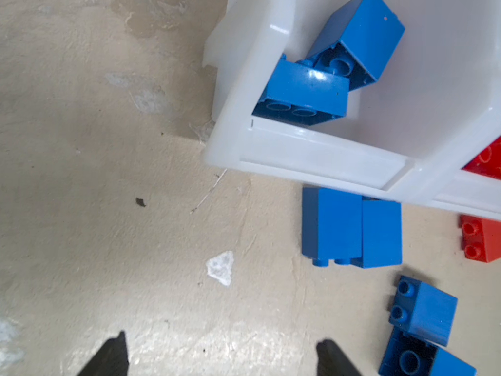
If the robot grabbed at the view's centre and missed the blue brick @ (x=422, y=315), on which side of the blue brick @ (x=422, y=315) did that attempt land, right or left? left
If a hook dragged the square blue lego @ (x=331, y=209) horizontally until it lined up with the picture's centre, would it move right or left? left
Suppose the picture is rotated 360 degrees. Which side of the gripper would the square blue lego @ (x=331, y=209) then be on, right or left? right
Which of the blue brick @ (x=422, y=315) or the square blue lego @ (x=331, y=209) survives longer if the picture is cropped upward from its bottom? the square blue lego
